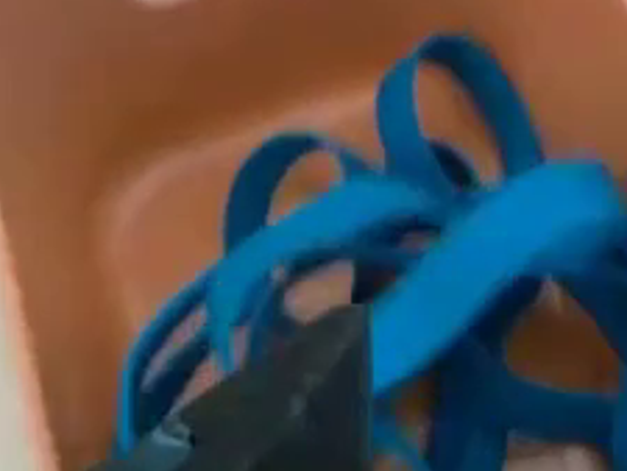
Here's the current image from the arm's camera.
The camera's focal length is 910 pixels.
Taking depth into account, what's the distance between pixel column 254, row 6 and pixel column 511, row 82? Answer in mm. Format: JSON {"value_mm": 69}
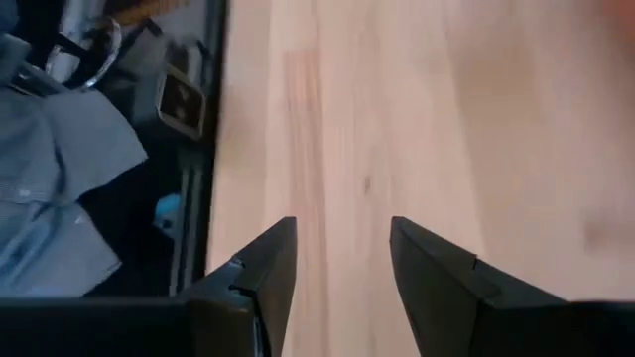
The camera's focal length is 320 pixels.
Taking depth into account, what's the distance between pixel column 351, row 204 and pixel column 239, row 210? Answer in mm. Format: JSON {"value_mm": 85}
